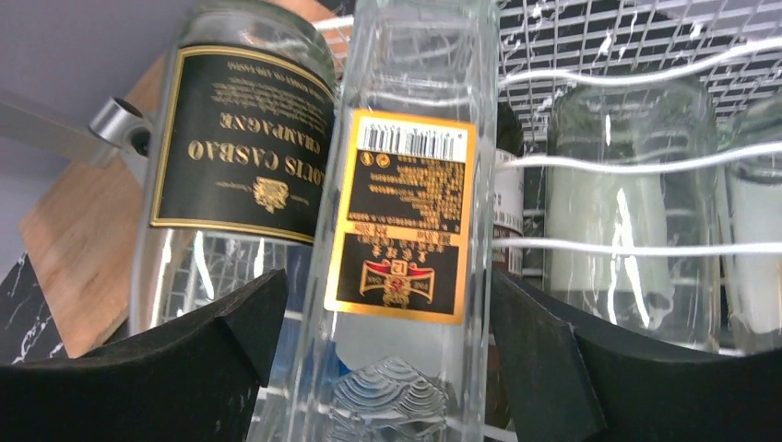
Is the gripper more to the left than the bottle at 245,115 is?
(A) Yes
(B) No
B
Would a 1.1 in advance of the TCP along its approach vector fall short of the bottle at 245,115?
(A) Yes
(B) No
A
